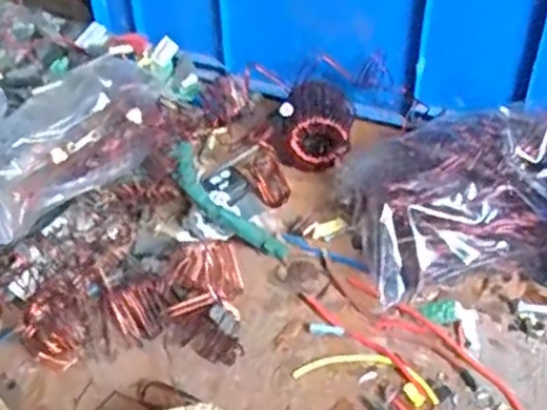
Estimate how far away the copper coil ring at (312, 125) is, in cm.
62.1
